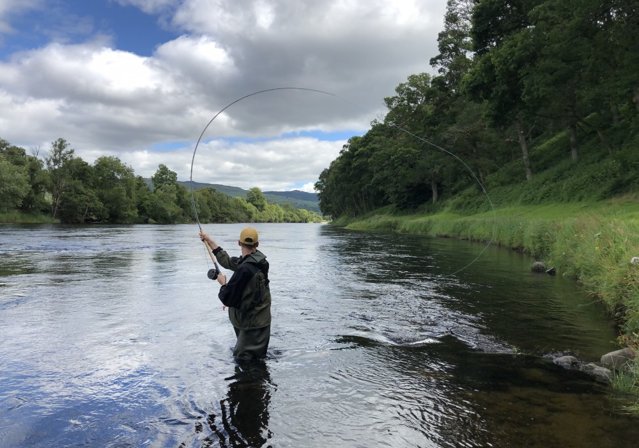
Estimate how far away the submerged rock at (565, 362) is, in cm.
635.5
